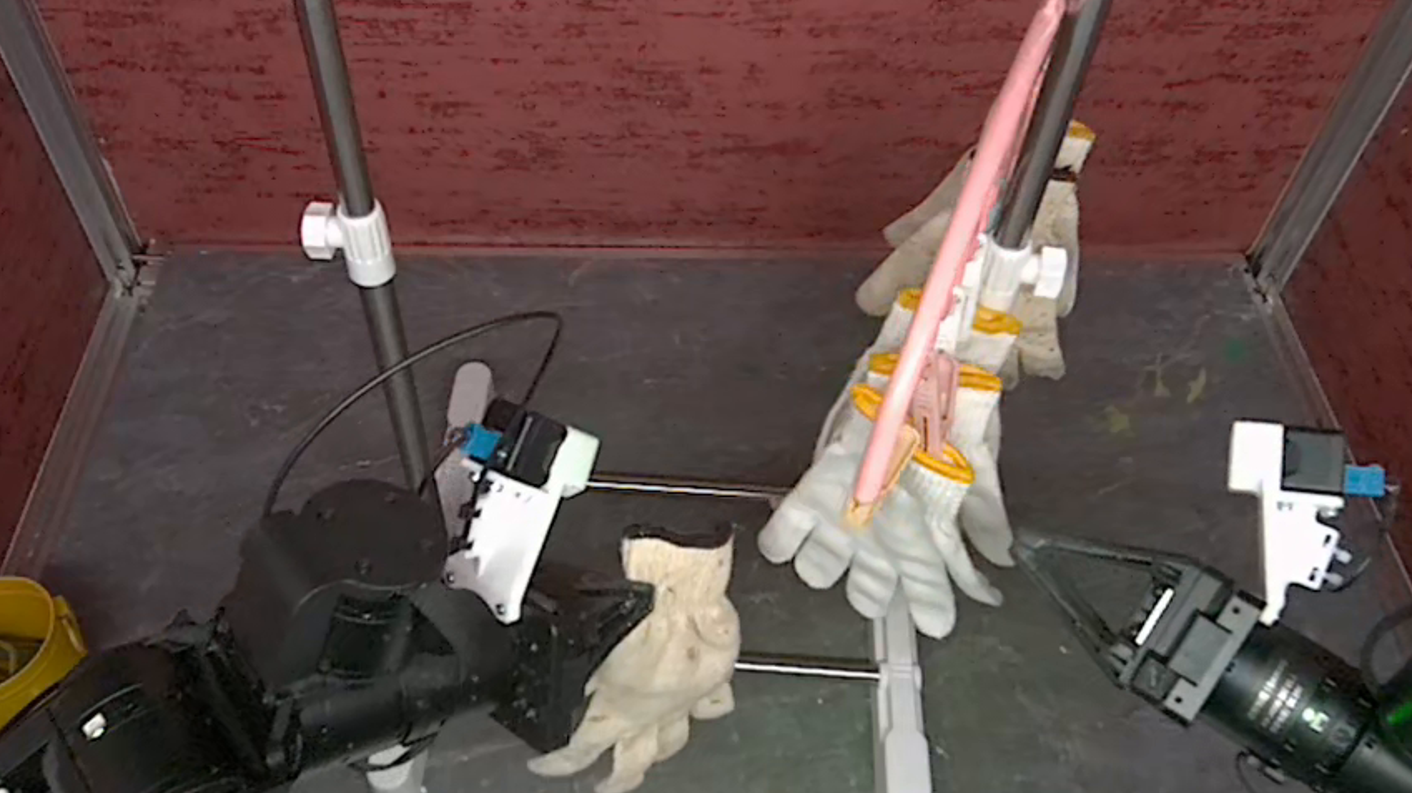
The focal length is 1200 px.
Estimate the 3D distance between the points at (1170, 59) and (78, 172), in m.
1.021
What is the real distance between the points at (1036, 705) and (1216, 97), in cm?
58.5
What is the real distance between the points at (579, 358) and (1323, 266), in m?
0.744
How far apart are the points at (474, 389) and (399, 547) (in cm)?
63.2
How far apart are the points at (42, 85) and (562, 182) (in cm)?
47.5
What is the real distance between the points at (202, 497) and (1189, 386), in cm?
91.0
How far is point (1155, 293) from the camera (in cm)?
121.3
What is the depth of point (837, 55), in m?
1.068
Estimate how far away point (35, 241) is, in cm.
110.6
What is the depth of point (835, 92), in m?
1.103
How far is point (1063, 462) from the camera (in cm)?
108.1
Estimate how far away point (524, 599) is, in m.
0.532
